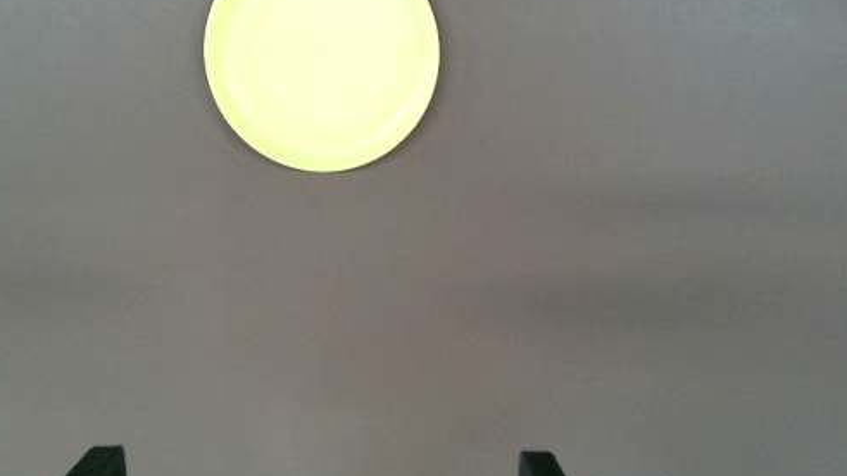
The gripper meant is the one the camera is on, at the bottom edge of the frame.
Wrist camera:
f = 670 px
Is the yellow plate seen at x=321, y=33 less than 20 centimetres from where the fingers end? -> Nope.
